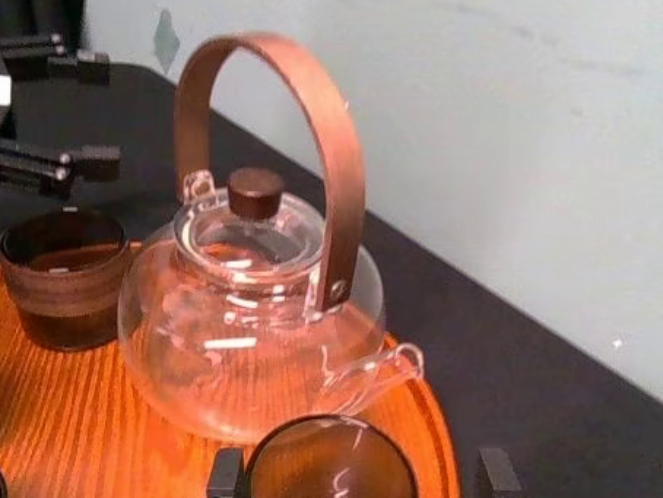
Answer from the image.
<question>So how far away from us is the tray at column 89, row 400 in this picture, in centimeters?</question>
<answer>From where the picture was taken, the tray at column 89, row 400 is about 30.5 centimeters away.</answer>
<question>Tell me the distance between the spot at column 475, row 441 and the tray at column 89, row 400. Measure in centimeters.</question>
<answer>Measured point to point, the spot at column 475, row 441 and the tray at column 89, row 400 are 21.2 centimeters apart.</answer>
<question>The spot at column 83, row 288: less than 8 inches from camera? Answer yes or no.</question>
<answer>no</answer>
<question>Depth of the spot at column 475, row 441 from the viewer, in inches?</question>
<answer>The distance from the camera to the spot at column 475, row 441 is 12.3 inches.</answer>
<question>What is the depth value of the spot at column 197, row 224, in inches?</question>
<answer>The spot at column 197, row 224 has a depth from the camera of 11.2 inches.</answer>
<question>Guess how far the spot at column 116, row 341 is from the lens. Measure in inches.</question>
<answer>The range from the camera to the spot at column 116, row 341 is 13.6 inches.</answer>
